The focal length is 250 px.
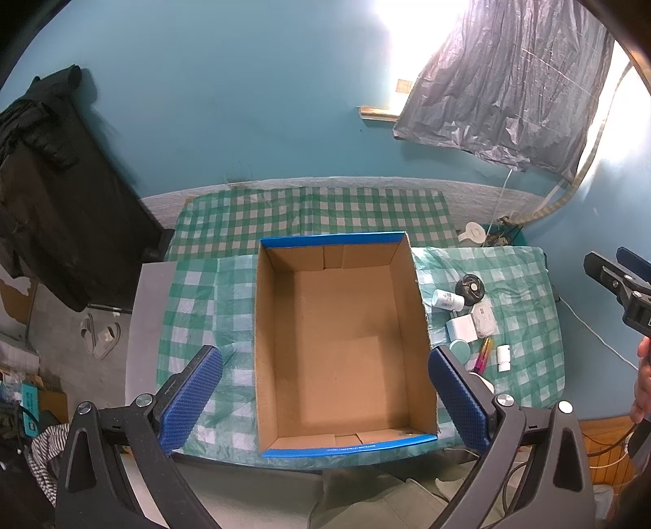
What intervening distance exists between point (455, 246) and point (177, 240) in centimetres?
111.6

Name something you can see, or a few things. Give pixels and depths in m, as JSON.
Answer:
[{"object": "tabletop", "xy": [195, 293], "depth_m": 0.449}, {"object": "cardboard box", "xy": [338, 346], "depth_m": 0.408}]

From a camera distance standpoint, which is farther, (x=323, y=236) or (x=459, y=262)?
(x=459, y=262)

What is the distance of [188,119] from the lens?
63.6 cm

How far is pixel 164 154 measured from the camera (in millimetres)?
748

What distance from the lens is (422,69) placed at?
47.2cm

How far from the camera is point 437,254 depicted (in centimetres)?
48.1

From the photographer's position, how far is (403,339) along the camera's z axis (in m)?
0.400

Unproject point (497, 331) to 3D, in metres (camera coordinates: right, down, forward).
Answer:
(0.353, 0.119, 0.410)

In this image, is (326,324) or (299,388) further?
(326,324)

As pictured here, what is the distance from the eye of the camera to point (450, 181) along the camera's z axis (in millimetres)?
955

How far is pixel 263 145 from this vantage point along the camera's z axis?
0.798 m

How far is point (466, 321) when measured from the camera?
1.304ft

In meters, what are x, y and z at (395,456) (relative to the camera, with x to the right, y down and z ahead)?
(0.119, 0.305, 0.322)

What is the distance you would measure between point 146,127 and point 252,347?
2.830ft

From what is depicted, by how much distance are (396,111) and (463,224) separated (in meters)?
0.817

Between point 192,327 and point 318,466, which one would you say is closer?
point 318,466

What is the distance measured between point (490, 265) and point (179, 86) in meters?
1.003
